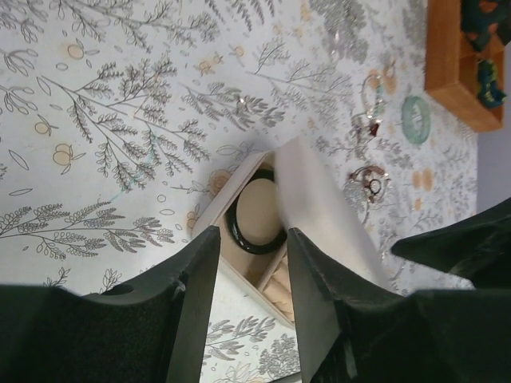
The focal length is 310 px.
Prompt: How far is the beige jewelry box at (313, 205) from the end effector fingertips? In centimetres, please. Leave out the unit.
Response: 10.2

